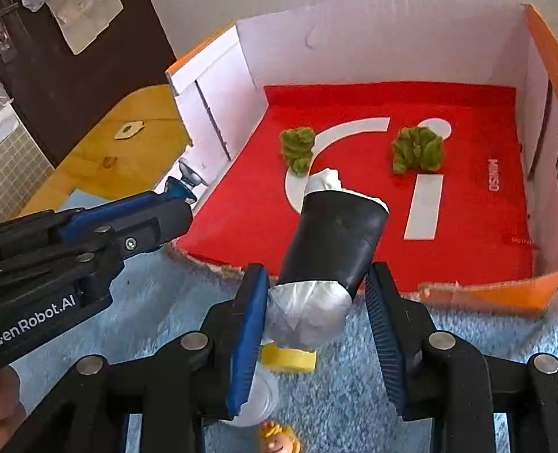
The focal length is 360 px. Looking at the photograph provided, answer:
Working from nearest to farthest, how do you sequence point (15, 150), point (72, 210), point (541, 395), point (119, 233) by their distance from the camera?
point (541, 395), point (119, 233), point (72, 210), point (15, 150)

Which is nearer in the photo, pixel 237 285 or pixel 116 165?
pixel 237 285

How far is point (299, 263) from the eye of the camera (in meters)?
0.11

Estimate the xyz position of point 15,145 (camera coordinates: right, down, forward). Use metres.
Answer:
(-0.858, -0.224, 0.888)

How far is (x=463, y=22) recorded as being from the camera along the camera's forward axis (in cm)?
22.1

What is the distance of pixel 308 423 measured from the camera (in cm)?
17.1

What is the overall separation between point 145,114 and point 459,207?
45.5 cm

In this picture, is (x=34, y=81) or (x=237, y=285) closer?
(x=237, y=285)

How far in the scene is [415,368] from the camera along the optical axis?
0.233 feet

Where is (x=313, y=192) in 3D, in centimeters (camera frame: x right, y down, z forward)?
(1.2, -1.2, 12.5)

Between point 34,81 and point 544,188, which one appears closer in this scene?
point 544,188

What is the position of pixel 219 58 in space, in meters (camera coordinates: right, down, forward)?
(-0.058, -0.153, 0.299)

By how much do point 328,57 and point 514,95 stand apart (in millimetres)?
176

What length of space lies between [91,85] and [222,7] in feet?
2.04

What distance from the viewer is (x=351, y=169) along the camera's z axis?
27.9 centimetres

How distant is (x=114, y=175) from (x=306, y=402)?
1.160 ft

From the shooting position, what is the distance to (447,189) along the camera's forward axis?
0.766 feet

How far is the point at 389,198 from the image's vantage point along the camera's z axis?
248 mm

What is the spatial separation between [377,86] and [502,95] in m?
0.12

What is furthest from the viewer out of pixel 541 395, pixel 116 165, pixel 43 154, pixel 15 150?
pixel 43 154

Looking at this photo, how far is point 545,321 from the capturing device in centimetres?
14.9

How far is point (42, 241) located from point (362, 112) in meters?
0.29

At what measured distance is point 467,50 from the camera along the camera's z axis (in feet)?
0.78
